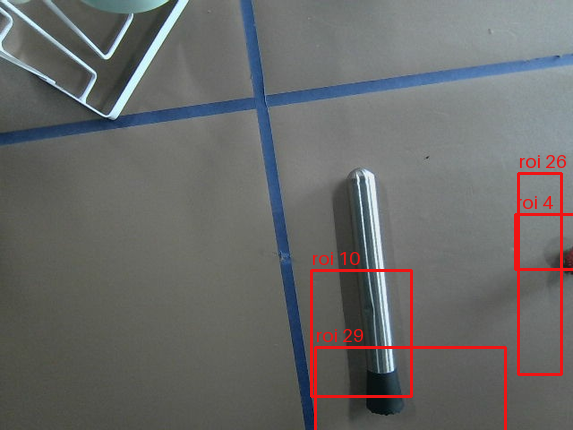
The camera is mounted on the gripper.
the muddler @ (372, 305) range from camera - 35 cm.
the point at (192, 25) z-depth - 34 cm.
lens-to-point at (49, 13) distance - 33 cm.
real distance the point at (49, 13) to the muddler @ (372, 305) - 35 cm.
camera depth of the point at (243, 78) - 35 cm.
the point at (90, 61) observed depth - 34 cm.
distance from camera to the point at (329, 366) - 37 cm.
